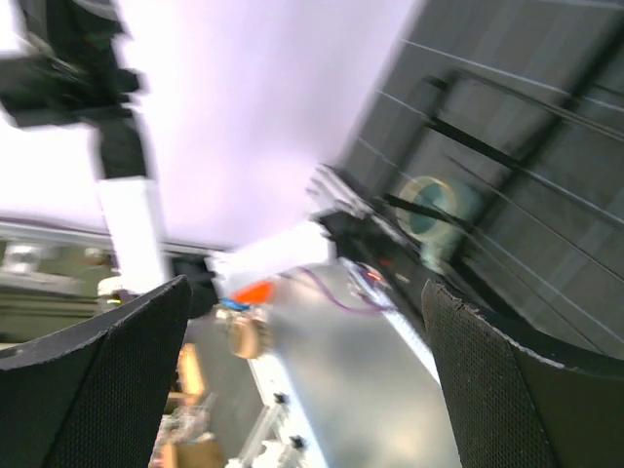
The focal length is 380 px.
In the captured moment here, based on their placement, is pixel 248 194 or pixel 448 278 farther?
pixel 248 194

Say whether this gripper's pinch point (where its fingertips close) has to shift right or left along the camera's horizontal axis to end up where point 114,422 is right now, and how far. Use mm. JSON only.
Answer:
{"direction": "left", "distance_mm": 44}

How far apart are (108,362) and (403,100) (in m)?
0.761

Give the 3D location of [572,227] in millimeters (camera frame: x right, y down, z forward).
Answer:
(324, -8, 473)

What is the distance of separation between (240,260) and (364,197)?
1.071 ft

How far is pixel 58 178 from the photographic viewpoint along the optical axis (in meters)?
0.743

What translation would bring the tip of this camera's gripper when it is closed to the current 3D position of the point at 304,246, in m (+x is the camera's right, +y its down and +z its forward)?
(-0.012, 0.002, 0.474)

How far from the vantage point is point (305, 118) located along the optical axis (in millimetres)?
869

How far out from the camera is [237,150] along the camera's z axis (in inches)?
33.51

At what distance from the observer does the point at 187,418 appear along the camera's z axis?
12.372ft

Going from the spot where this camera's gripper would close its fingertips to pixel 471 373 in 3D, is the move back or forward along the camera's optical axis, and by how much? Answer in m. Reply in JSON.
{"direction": "back", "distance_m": 0.050}

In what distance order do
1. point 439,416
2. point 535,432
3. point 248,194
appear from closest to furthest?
point 535,432
point 439,416
point 248,194

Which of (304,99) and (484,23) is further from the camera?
(304,99)

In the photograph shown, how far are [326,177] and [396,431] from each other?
55.8cm

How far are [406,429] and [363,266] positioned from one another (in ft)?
0.983

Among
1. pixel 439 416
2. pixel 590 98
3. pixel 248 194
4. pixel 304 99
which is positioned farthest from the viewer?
pixel 248 194

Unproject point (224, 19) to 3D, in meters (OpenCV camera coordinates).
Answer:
(-0.164, -0.394, 0.697)

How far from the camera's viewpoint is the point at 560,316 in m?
0.469

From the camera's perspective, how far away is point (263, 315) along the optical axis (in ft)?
3.547

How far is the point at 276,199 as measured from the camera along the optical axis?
3.169 feet

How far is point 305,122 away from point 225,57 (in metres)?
0.225

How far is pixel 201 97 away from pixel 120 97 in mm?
375

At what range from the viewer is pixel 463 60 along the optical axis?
64.7 centimetres

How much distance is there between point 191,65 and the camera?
71.9cm

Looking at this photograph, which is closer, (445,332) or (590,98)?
(445,332)

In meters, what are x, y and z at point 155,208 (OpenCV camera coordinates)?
(-0.202, -0.033, 0.486)

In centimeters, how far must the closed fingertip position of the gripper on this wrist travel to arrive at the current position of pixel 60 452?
9.2
